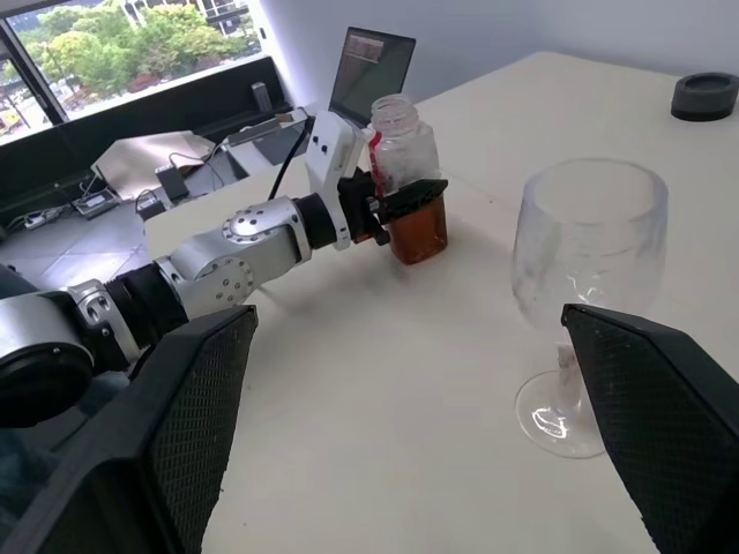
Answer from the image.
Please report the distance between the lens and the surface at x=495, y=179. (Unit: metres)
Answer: 0.528m
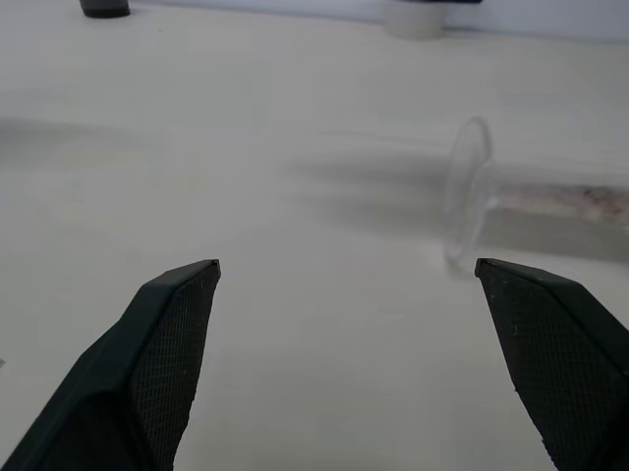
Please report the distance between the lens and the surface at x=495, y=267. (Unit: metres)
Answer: 0.094m
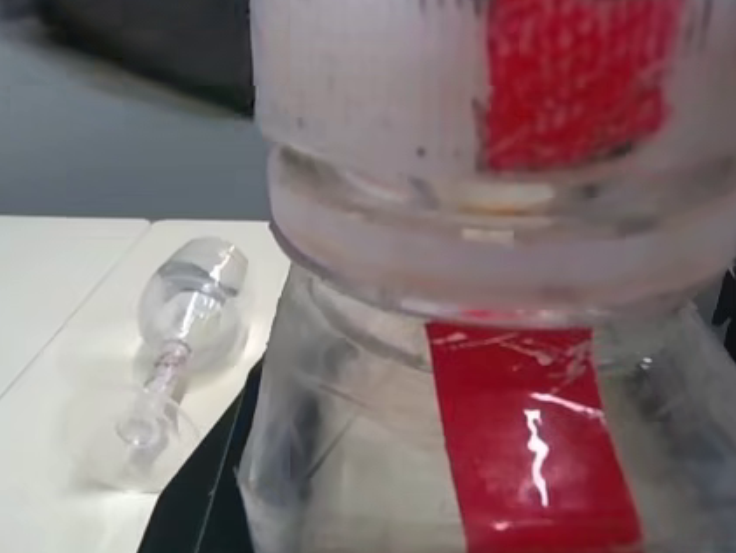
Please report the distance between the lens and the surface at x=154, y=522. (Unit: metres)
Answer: 0.065m
